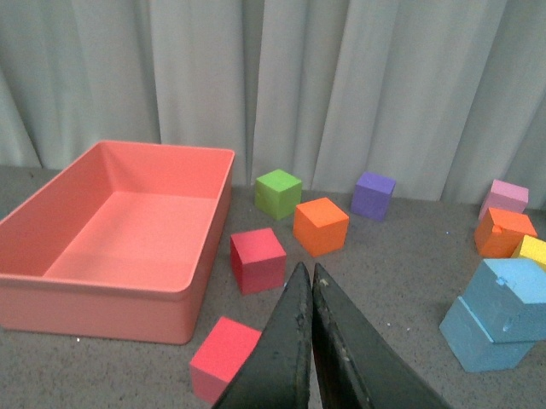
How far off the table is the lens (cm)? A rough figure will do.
35 cm

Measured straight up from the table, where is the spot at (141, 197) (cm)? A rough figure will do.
0 cm

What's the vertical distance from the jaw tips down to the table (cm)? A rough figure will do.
28 cm

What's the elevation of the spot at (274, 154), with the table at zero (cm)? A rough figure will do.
8 cm

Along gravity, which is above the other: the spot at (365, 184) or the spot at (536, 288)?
The spot at (536, 288)

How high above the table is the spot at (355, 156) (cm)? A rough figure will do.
9 cm

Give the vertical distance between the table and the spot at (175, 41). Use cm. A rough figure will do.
27 cm

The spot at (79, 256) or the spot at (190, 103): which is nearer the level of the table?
The spot at (79, 256)

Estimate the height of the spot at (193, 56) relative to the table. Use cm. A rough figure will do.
24 cm

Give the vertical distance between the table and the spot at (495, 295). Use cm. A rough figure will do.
10 cm

